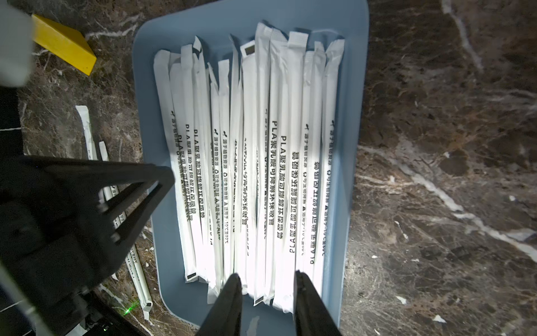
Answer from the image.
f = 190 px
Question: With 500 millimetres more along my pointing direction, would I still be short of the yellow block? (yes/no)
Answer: No.

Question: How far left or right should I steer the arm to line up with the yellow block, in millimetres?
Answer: Left 241 millimetres.

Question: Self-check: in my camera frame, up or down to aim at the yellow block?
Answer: Up.

